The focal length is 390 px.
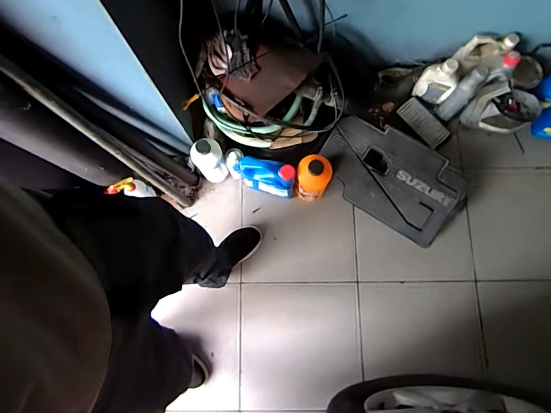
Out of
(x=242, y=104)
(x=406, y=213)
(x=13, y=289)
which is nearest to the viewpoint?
(x=13, y=289)

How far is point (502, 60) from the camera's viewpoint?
4.003 feet

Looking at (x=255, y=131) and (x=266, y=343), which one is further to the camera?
(x=266, y=343)

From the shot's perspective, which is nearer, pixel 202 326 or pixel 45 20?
pixel 45 20

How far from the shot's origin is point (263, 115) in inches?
44.32

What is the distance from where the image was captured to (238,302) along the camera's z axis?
53.79 inches

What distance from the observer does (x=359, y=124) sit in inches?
51.74

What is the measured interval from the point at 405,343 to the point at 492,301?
12.81 inches

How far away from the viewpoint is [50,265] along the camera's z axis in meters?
0.317

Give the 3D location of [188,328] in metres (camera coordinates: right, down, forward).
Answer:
(-0.294, 0.411, 1.344)

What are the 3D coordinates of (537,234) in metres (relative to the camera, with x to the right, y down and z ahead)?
(0.897, 0.093, 1.350)

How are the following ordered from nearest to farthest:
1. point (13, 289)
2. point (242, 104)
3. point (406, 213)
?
point (13, 289), point (242, 104), point (406, 213)

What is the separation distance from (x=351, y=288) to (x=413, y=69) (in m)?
0.820

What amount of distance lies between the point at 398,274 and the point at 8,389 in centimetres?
124.0

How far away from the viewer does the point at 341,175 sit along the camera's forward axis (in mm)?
1352

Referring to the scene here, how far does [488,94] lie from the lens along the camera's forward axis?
1224 millimetres

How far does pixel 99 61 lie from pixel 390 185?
0.940m

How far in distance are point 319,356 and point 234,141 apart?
30.74 inches

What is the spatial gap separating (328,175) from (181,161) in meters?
0.589

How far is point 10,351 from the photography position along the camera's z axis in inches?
10.51

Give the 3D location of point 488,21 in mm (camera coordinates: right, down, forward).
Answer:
(649, -567, 1170)

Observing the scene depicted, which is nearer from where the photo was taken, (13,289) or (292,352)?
(13,289)

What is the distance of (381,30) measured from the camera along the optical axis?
1.237 metres
